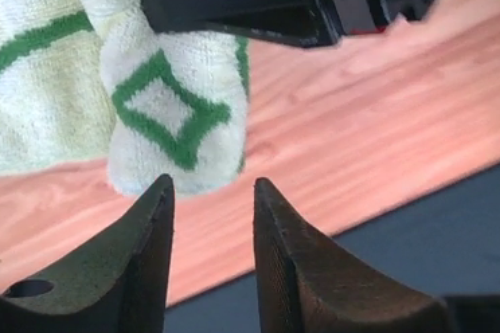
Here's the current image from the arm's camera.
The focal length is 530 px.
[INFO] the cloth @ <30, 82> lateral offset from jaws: Left by 69 mm.
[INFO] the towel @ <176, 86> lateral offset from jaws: Left by 12 mm.
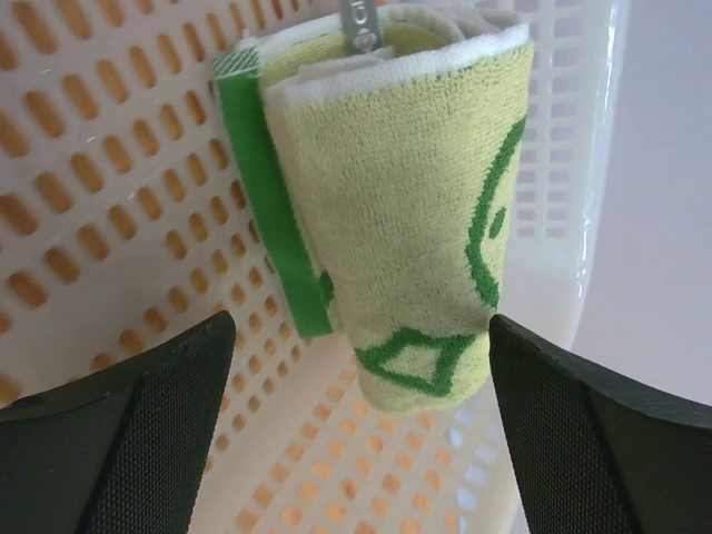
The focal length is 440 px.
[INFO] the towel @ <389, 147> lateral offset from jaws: Right by 8 mm.
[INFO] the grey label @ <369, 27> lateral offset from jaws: Right by 3 mm.
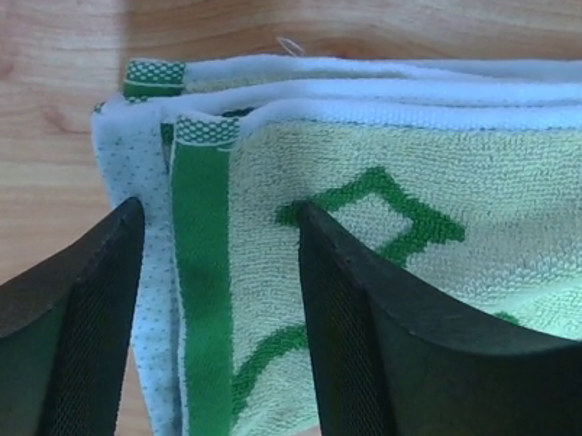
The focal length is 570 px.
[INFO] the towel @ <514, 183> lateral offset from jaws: Right by 71 mm.
